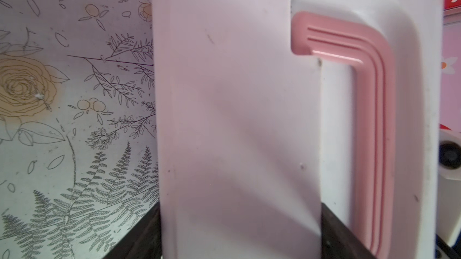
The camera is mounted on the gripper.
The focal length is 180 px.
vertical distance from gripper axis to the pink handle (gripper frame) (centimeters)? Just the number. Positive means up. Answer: +7.5
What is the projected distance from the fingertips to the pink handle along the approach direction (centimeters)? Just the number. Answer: 2.7
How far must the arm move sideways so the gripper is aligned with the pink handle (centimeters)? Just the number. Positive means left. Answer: -4.8
